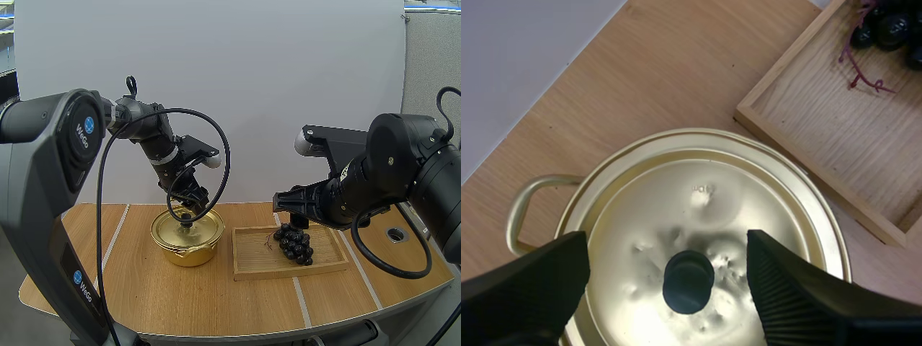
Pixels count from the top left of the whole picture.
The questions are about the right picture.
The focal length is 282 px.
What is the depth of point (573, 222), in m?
0.169
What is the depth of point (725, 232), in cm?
16.1
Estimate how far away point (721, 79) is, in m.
0.246
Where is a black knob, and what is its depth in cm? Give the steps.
Pixel: (688, 281)
Edges: (683, 313), (693, 250)
Span in pixels = sqrt((693 - 683)**2 + (313 - 250)**2) = 64 px
Actual span ~ 3.2 cm
Distance from the camera = focal length * actual span / span in pixels = 282 * 3.2 / 64 = 14.1 cm
